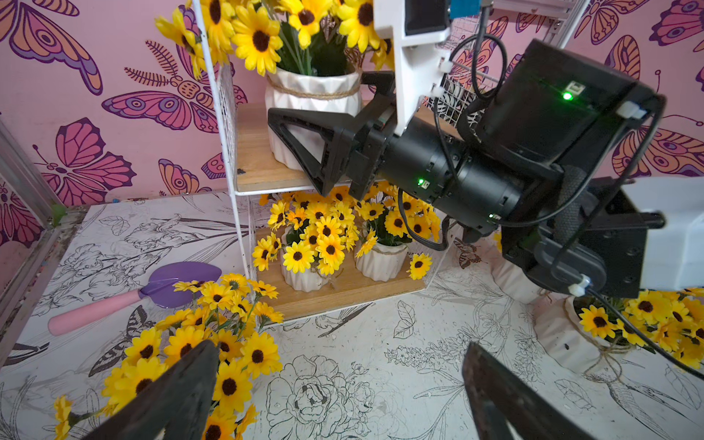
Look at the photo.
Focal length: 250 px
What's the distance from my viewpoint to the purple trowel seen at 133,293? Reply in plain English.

The camera is 0.370 m from the purple trowel seen at 133,293.

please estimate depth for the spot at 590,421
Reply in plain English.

It's roughly 0.336 m from the lens.

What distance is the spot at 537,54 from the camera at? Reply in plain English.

I'd estimate 0.140 m.

